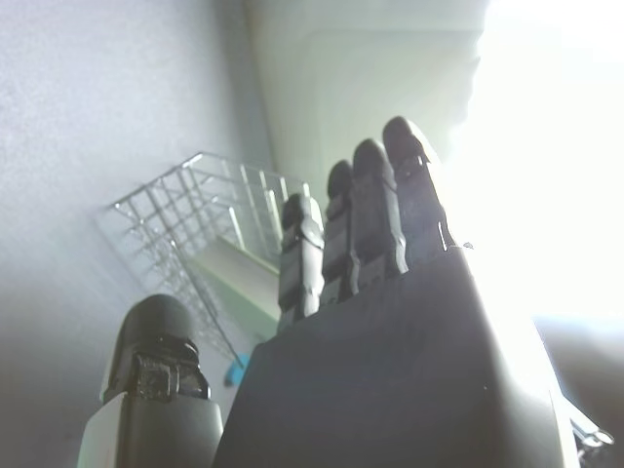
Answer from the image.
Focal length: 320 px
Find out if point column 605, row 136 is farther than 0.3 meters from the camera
Yes
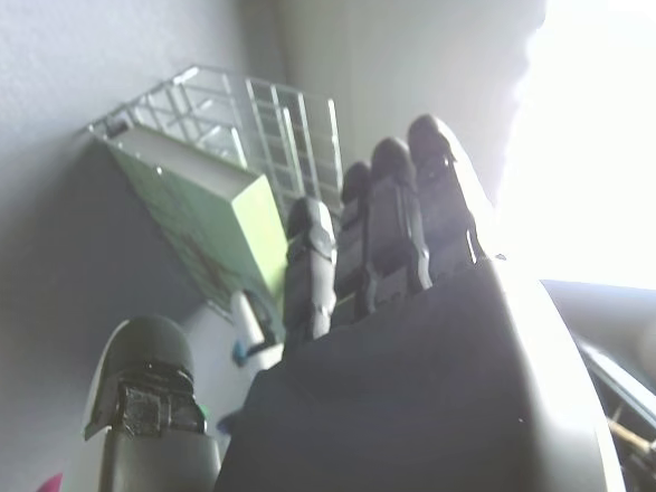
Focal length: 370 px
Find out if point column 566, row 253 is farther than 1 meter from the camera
No
